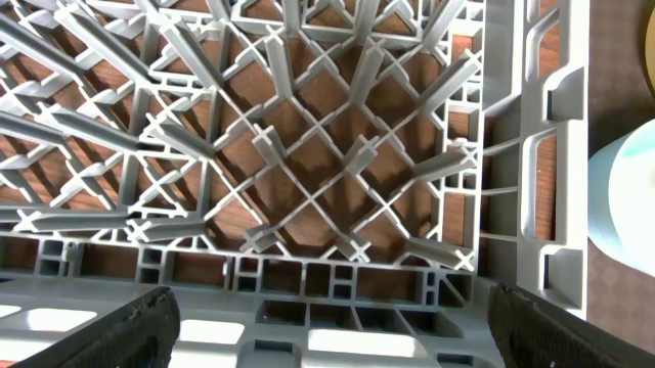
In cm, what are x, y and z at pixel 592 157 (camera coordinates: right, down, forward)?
(20.4, -2.1, 25.6)

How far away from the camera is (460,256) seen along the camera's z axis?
0.549 feet

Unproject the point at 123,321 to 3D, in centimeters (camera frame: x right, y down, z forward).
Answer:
(-4.5, 3.0, 7.1)

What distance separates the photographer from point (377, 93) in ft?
0.869

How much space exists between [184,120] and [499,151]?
0.239 meters

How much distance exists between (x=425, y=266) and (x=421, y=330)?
4.6cm

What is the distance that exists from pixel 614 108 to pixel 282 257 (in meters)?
0.298

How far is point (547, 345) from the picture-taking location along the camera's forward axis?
7.1 centimetres

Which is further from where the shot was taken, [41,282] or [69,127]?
[41,282]

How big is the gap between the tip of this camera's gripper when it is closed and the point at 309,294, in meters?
0.154

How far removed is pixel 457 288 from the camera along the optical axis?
25.0 centimetres

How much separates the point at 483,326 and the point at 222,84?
249 mm

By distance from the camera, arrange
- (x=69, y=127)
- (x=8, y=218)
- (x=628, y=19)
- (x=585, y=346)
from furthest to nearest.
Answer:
1. (x=628, y=19)
2. (x=8, y=218)
3. (x=69, y=127)
4. (x=585, y=346)

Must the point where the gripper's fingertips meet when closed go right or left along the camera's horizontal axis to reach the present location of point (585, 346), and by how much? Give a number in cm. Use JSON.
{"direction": "right", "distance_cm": 4.9}

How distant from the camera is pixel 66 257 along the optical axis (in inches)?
9.10

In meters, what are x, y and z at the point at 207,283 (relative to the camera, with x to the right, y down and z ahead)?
(-0.091, 0.074, 0.247)

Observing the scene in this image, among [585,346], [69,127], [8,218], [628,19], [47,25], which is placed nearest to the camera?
[585,346]

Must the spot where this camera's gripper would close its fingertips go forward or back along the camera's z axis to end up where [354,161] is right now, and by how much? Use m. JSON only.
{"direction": "forward", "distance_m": 0.094}

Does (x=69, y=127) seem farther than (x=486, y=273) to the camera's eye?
No

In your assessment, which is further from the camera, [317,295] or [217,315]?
[317,295]

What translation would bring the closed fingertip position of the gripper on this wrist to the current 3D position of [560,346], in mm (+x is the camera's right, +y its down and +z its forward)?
(48, -1, -28)

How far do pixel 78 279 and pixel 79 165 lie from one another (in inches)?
3.21

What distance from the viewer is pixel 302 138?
0.799 feet

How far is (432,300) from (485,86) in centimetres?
16.7

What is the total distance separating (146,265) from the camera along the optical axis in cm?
23.3

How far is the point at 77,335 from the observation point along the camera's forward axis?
0.064 metres

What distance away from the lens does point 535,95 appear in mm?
201
